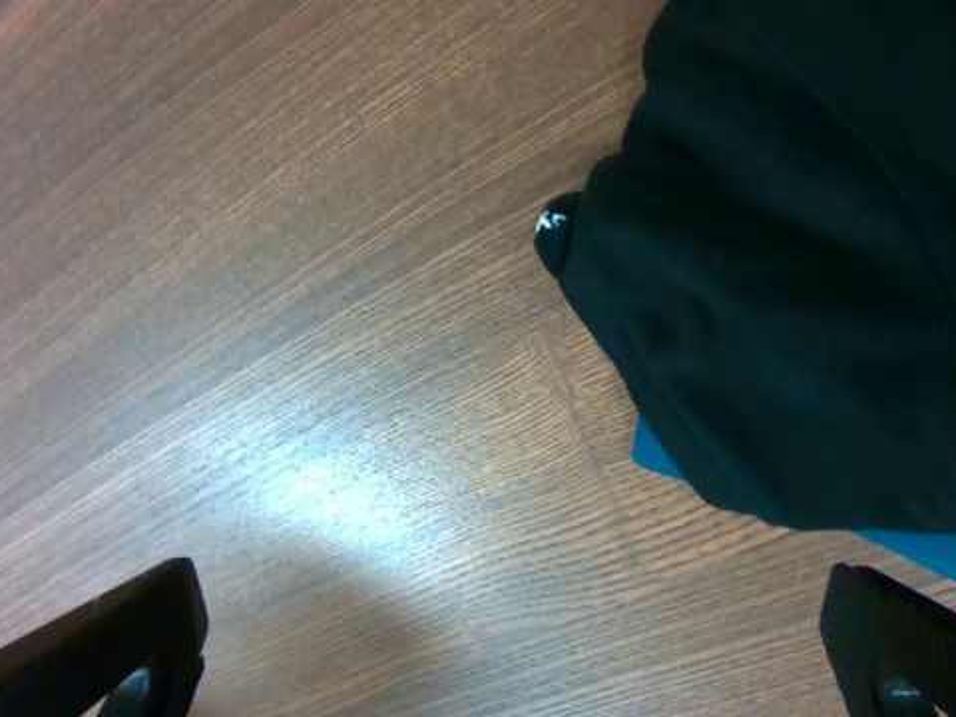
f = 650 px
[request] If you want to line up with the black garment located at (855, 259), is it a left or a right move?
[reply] right
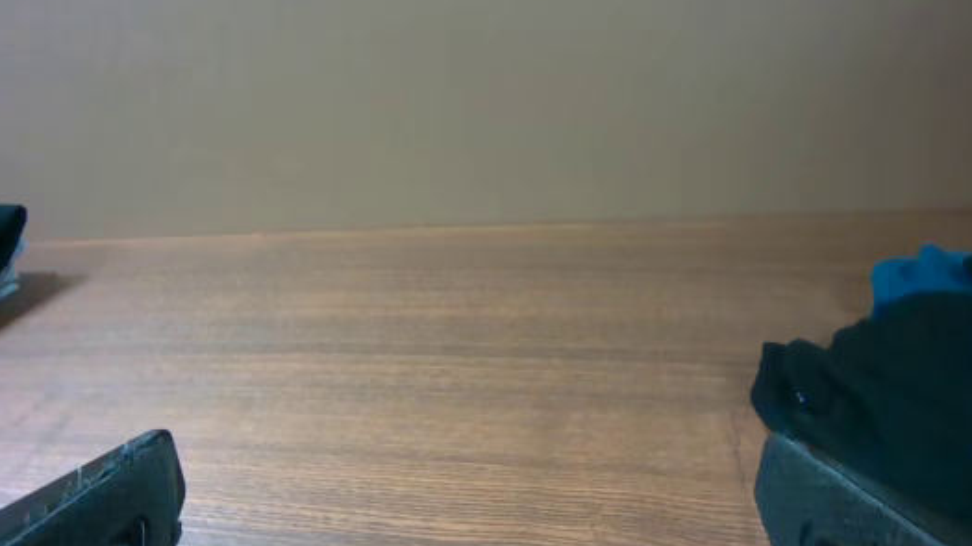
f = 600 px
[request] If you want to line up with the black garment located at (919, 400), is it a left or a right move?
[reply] right
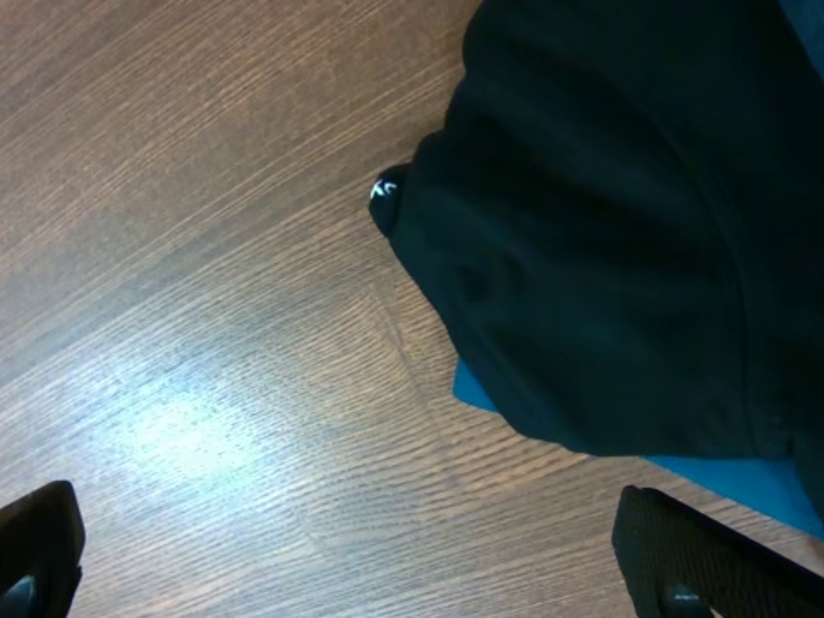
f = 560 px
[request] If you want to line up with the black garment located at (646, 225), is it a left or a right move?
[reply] right
